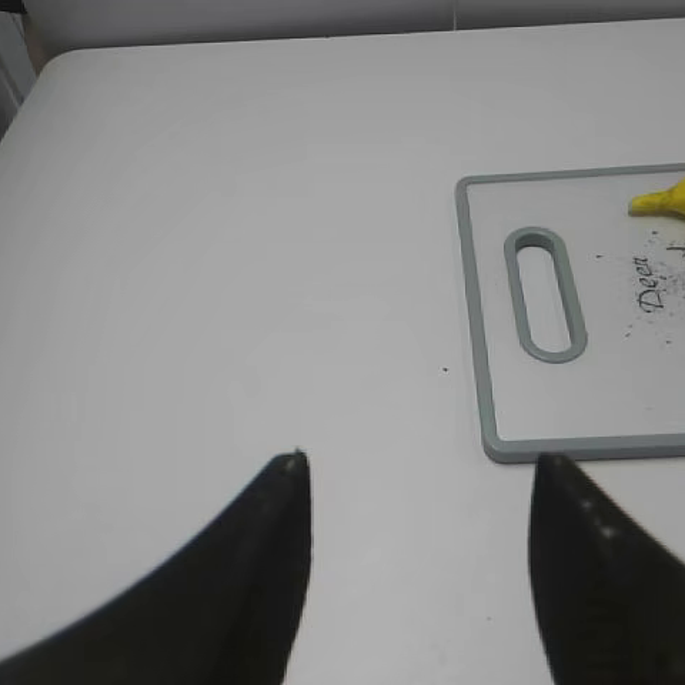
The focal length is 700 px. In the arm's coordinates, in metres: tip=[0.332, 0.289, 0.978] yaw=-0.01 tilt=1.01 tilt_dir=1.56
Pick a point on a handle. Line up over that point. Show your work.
Handle: at (533, 236)
Where the gripper would land: below the image
Error right in the image ≈ 0.079 m
Error up in the image ≈ 0.284 m
Image right, in the arm's axes = (cos(yaw), sin(yaw)) = (cos(-0.01), sin(-0.01)) = (1.000, -0.010)
Image up, in the arm's axes = (-sin(yaw), cos(yaw)) = (0.010, 1.000)
Move = error right × image right + error up × image up = 0.079 × (1.000, -0.010) + 0.284 × (0.010, 1.000) = (0.082, 0.283) m
New position = tip + move = (0.332, 0.289) + (0.082, 0.283) = (0.414, 0.572) m
Distance to move = √(0.082² + 0.283²) = 0.295 m
Lined up before moving (within 0.02 m)? 0.295 ≥ 0.02, so no
